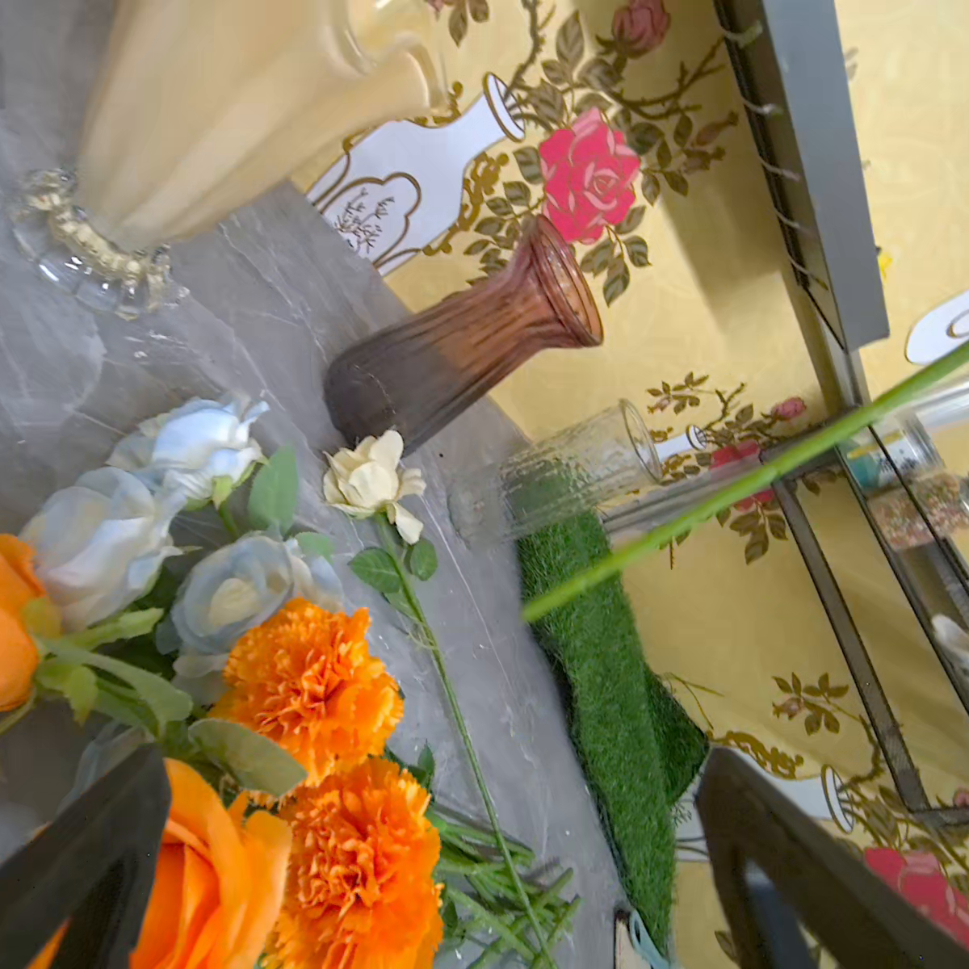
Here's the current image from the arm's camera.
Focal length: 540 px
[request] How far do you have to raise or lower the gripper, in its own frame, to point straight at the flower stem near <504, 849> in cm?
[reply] 33.9 cm down.
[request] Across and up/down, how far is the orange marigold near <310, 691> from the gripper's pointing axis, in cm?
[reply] 4.4 cm to the left and 7.8 cm down.
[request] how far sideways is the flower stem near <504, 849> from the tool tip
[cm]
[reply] 6.0 cm to the right.
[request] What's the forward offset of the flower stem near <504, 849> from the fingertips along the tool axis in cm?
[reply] Roughly 18.2 cm.
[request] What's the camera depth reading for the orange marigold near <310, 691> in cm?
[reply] Roughly 20.9 cm.
